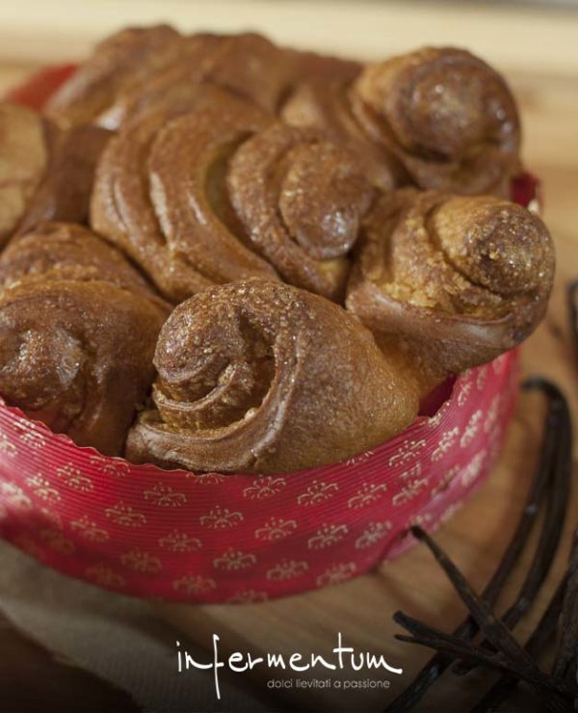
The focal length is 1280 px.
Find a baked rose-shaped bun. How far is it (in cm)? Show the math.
Pixel: (268, 383)
Endpoints: (155, 389), (409, 378)
Size in pixels = √((409 - 155)² + (389 - 378)²) = 254 px
Physical size ≈ 8.7 cm
Distance from the camera = focal length · physical size / size in pixels = 1280 · 8.7 / 254 = 43.8 cm
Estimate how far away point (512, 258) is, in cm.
46.1
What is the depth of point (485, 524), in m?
0.537
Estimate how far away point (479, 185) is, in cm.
54.3
